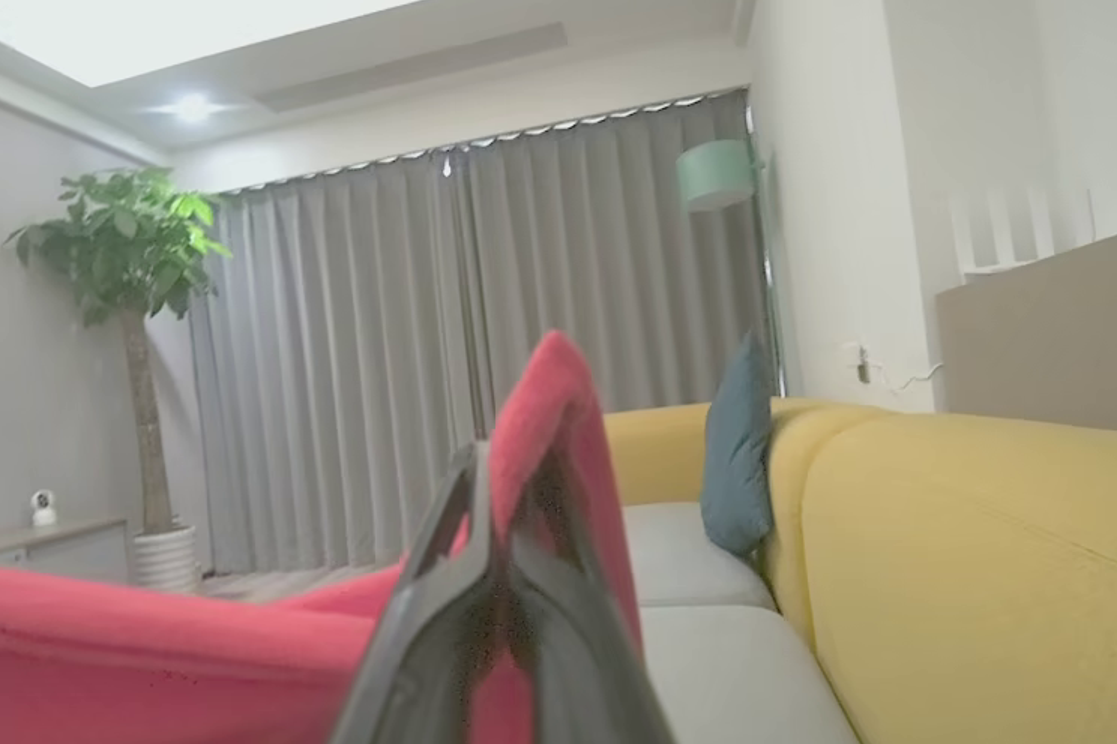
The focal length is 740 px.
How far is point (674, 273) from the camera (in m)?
3.487
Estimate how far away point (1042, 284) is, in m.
1.018
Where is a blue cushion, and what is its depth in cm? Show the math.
Pixel: (742, 450)
Edge pixels: (736, 353), (736, 555)
Size in pixels = 555 − 353 = 202 px
True size ≈ 45.8 cm
Distance = focal length × true size ÷ size in pixels = 740 × 45.8 ÷ 202 = 167.8 cm
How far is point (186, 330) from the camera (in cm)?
401.7
